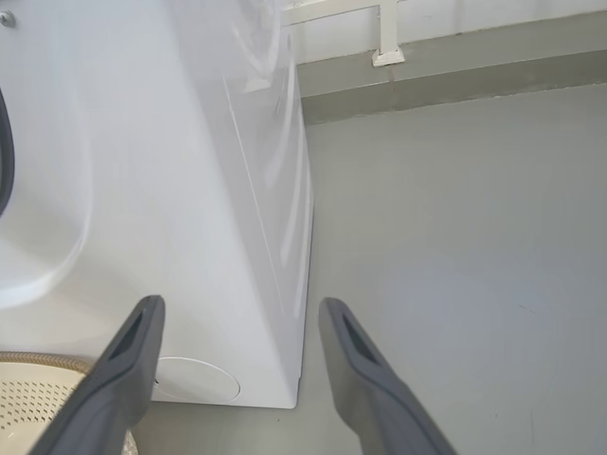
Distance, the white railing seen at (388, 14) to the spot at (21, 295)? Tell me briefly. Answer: About 91.3 centimeters apart.
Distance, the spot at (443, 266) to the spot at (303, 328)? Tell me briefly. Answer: About 22.0 centimeters apart.
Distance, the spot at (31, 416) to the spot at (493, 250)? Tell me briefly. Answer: About 67.4 centimeters apart.
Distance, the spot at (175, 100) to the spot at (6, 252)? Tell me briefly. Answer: About 24.4 centimeters apart.
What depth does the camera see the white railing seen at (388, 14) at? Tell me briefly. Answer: It's about 91.0 centimeters away.
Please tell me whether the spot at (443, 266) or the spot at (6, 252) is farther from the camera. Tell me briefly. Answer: That would be the spot at (443, 266).
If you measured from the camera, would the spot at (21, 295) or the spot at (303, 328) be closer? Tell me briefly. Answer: I'd say the spot at (21, 295).
